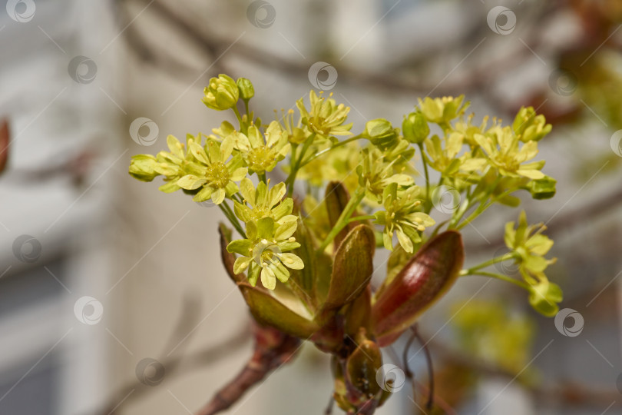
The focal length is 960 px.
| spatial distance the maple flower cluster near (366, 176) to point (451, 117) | 20 mm |
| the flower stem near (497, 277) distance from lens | 149 mm |
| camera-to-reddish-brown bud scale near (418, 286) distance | 135 mm |
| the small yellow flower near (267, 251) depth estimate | 123 mm |
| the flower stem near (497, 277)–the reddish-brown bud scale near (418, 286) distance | 20 mm |
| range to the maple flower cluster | 131 mm |
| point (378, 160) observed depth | 133 mm |
